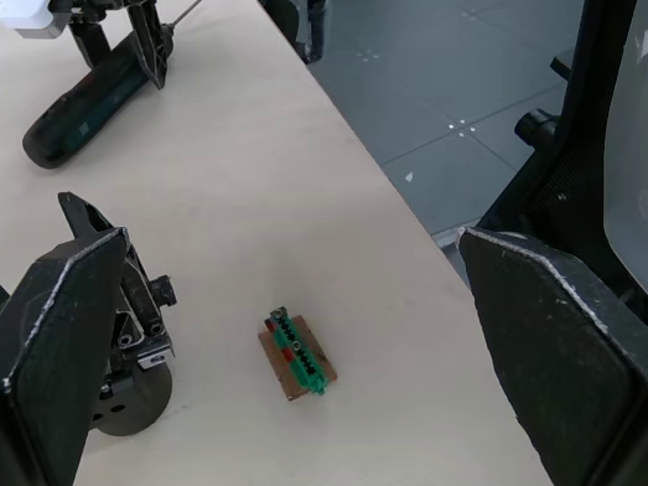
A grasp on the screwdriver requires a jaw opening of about 4 centimetres.
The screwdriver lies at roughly 37 centimetres from the camera.
